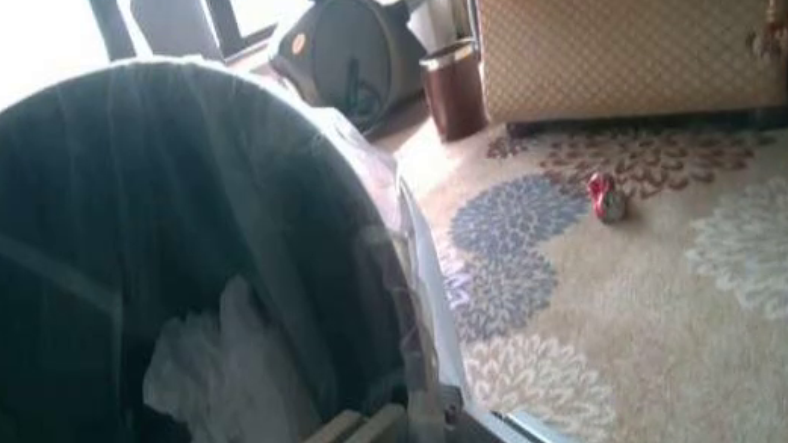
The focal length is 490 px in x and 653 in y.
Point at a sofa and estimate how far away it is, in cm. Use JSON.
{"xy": [637, 0], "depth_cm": 123.7}
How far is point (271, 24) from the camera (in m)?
3.098
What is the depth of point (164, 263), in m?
0.222
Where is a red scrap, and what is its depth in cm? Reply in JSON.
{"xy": [605, 195], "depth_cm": 106.4}
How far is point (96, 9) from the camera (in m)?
2.505
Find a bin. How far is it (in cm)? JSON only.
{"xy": [123, 272], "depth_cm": 21.6}
